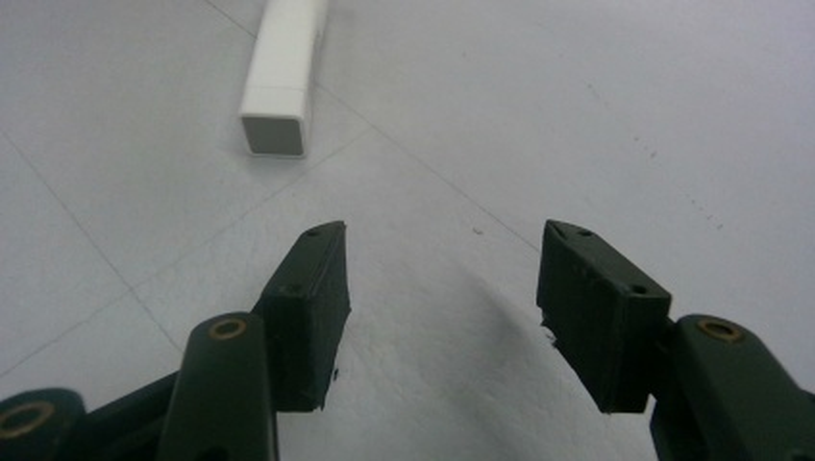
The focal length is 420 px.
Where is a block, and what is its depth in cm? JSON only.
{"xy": [283, 81], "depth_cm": 13.1}
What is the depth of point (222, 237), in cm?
12.3
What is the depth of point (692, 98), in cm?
18.2
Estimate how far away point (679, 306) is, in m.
0.126
